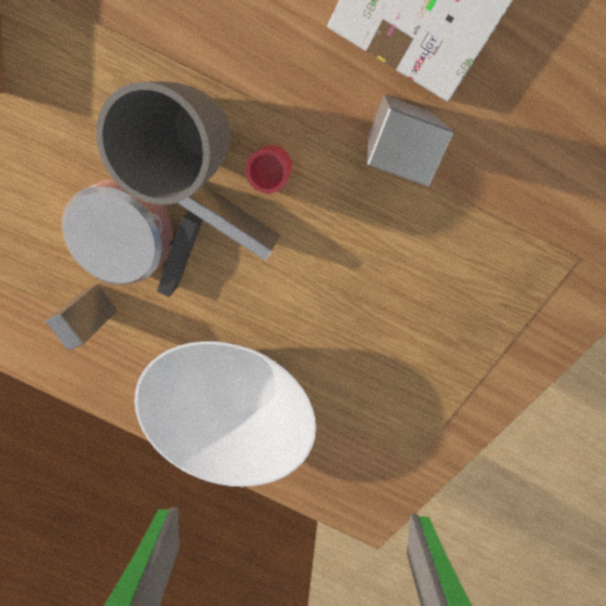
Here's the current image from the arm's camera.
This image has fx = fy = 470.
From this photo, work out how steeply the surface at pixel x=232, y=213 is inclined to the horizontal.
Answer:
90°.
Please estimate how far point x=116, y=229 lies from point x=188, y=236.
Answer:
5.7 cm.
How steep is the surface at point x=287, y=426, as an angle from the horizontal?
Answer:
51°.
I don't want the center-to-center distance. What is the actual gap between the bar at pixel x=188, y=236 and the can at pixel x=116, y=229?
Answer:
0.4 cm.
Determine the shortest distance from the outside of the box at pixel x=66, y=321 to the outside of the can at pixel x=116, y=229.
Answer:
2.8 cm.
